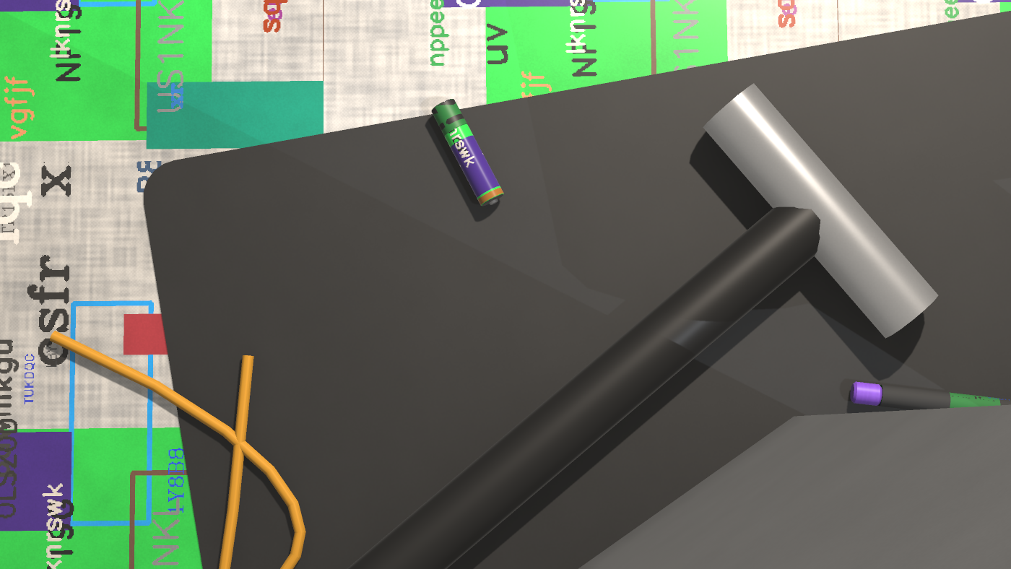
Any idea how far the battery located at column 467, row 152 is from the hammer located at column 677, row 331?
11.0 cm
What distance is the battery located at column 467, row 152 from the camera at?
63.4 cm
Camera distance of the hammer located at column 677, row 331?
61.3 cm
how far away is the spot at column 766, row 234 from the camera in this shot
61.8 cm
